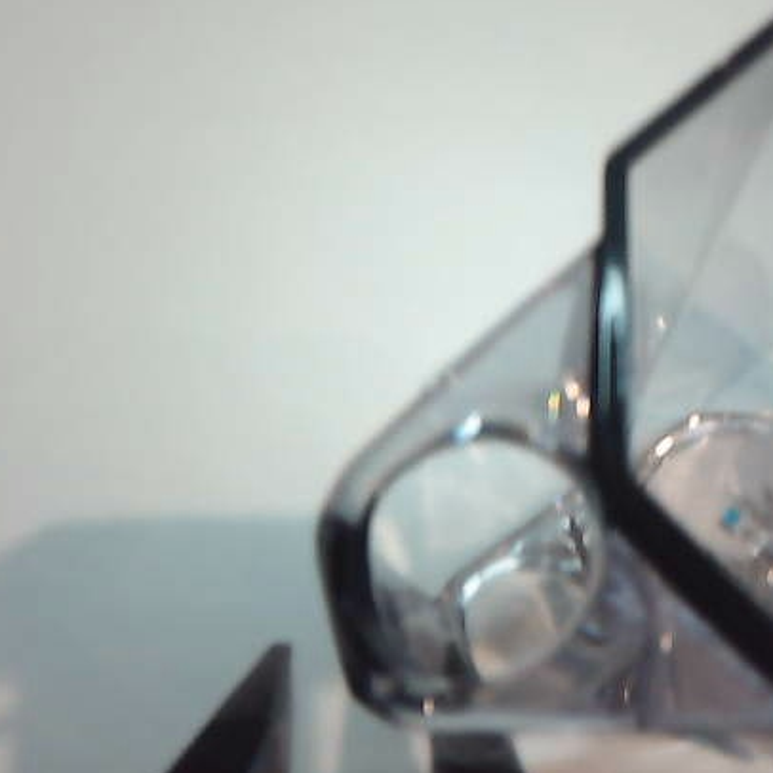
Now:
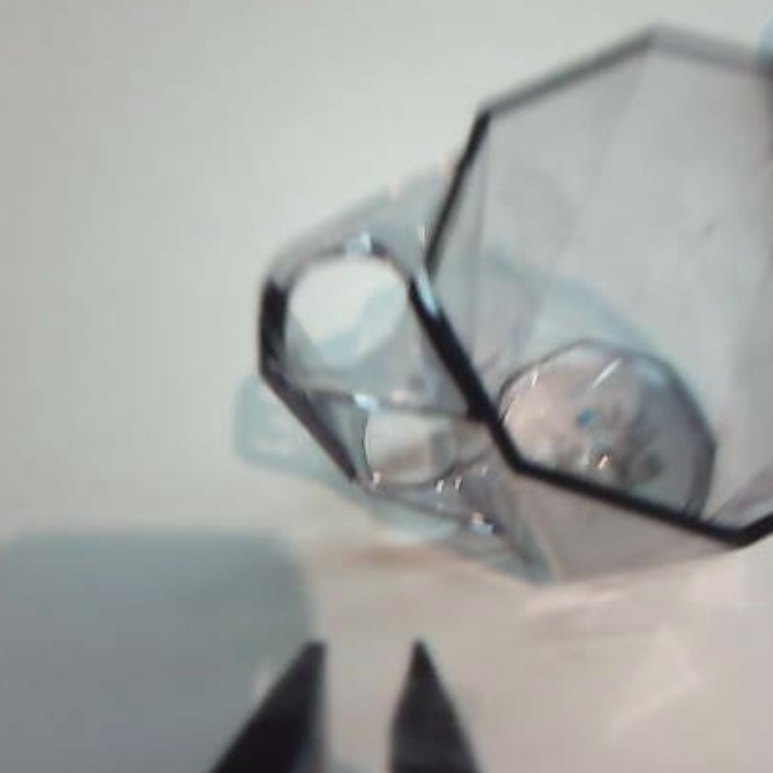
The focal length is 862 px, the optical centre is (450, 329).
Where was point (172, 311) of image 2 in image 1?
[166, 384]
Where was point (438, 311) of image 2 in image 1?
moved
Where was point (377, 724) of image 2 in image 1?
out of view
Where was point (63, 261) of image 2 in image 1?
[42, 317]
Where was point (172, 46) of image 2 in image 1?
[189, 60]
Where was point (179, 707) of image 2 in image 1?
out of view
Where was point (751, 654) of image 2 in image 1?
out of view
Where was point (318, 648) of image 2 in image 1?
on the gripper
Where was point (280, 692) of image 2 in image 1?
on the gripper
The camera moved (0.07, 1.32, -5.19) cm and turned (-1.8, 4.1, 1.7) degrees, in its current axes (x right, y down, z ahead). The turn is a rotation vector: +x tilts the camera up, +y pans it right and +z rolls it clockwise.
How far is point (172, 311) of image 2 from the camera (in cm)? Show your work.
Match in image 1: (166, 384)
Lens distortion: small
Corrected for the turn = (166, 384) rotated by (1.8, -4.1, -1.7) degrees = (98, 367)
Disparity in x = 98 − 172 = -74 px
Pixels from centre = 98 − 450 = -352 px
Depth = (focal length × move right − pixels from centre × move ahead) / disparity = (862 × 0.07 − (-352) × (-5.19)) / (-74) = (60.34 − 1826.88) / (-74) = -1766.54 / (-74) = 23.9 cm
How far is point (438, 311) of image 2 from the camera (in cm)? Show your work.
Match in image 1: it moved, so can't triangulate
Depth by eye ≈ 12.3 cm
